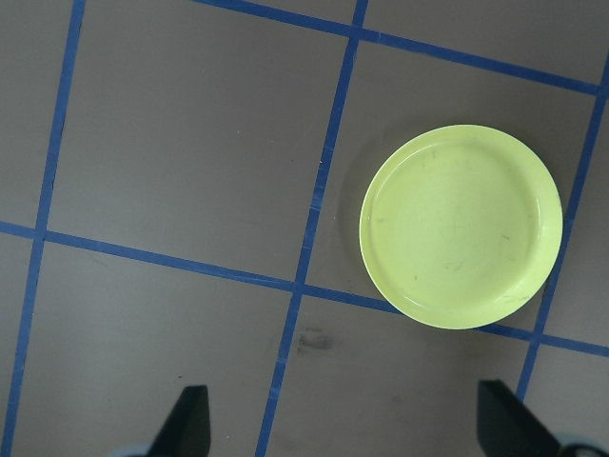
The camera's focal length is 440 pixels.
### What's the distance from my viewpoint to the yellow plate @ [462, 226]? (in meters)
approx. 0.409 meters

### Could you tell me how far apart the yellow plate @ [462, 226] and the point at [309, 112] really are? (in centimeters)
approx. 17.6 centimeters

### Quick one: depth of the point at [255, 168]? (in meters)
approx. 0.402 meters

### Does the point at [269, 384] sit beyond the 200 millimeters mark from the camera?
yes

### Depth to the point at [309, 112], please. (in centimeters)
approx. 39.7 centimeters

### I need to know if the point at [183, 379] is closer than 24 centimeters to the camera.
no

